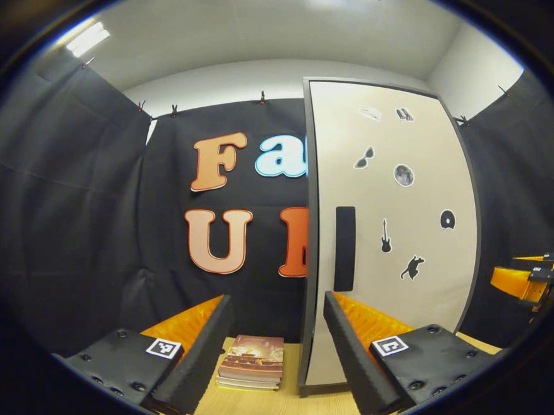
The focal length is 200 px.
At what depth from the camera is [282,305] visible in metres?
0.70

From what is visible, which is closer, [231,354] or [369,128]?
[369,128]

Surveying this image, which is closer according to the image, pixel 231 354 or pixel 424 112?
pixel 424 112

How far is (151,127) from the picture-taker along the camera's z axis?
0.90 meters

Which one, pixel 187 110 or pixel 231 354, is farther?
pixel 187 110

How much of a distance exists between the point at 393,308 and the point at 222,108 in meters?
1.21

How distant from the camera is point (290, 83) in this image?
4.221 feet

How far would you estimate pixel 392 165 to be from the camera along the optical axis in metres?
0.34

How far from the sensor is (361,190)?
336 mm

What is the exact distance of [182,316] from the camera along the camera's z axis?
3.94 inches

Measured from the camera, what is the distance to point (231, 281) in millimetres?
736

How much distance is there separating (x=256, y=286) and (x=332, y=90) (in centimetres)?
77.3

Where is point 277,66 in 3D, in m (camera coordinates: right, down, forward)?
(0.002, -1.369, 1.319)

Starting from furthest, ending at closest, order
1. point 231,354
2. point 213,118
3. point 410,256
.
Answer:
point 213,118 > point 231,354 > point 410,256

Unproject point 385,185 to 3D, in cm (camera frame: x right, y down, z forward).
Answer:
(20.3, -4.7, 33.4)

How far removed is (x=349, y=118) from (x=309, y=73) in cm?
141.2

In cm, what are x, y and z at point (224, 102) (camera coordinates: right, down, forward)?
(-31.5, -71.3, 101.9)

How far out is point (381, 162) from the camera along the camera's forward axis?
0.34 meters

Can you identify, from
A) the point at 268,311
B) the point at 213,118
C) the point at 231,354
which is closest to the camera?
the point at 231,354

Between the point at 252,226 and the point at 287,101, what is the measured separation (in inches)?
30.83

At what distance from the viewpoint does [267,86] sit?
1283 mm

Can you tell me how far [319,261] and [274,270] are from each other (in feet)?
1.47

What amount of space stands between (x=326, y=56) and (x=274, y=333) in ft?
8.08
